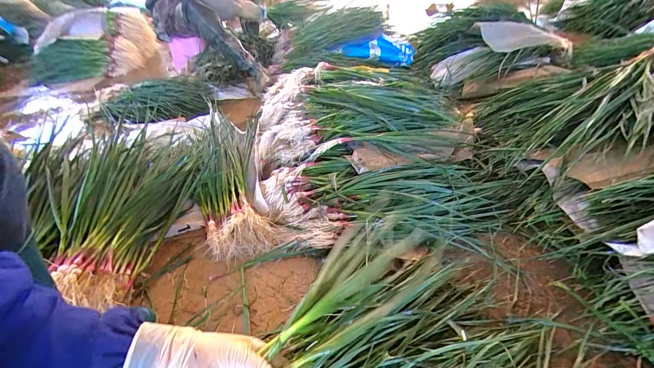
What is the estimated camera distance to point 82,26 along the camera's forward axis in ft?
6.016

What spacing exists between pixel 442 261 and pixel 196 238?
623 mm

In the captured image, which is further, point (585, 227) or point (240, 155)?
point (240, 155)

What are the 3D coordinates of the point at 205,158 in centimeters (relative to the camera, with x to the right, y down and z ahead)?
(-39.0, -8.3, 94.2)

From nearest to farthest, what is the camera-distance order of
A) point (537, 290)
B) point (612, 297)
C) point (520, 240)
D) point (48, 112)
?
point (612, 297) → point (537, 290) → point (520, 240) → point (48, 112)

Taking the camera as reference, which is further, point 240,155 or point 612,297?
point 240,155

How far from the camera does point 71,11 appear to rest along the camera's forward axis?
1874mm

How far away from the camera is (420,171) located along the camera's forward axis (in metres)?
0.779

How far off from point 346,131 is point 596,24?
1.989m

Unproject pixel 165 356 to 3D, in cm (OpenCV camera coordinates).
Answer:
(-17.3, 18.6, 31.4)

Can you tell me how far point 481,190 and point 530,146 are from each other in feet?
0.514

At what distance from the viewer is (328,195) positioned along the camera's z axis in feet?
2.403

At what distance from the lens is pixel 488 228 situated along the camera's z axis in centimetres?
69.8

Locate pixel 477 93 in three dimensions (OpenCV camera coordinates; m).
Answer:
(0.578, -0.347, 1.123)

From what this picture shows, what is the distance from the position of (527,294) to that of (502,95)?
2.221 feet

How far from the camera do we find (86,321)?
31.7 cm

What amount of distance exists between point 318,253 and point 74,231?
21.92 inches

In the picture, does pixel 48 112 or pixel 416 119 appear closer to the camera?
pixel 416 119

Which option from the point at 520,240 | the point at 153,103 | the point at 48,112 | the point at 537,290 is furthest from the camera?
the point at 48,112

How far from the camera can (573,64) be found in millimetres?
1278

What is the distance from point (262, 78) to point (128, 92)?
59.0 cm

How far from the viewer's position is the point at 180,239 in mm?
786

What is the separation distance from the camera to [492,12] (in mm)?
1286
